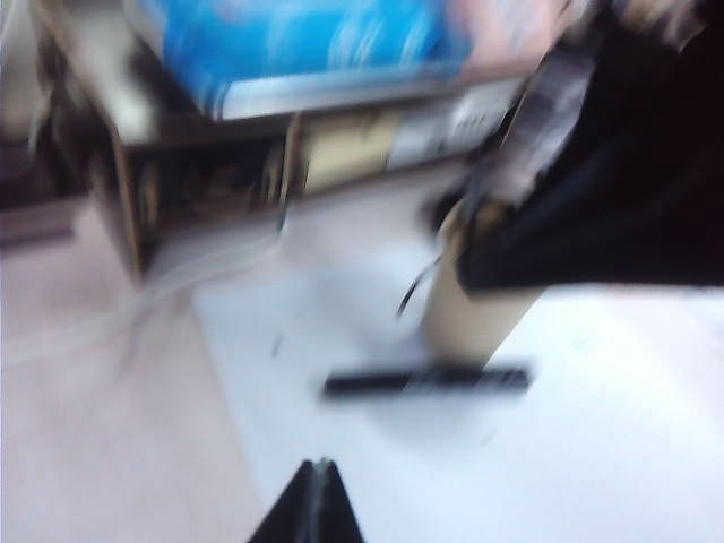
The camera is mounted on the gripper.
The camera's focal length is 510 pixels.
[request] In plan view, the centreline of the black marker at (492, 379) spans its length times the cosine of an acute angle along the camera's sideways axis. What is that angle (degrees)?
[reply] 9 deg
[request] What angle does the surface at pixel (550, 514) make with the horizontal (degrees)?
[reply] 1 deg
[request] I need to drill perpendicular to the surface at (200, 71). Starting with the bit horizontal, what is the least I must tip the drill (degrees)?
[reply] 9 deg
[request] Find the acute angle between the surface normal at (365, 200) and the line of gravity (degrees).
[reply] 0 deg
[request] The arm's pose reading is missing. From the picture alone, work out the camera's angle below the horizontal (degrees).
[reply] 44 deg
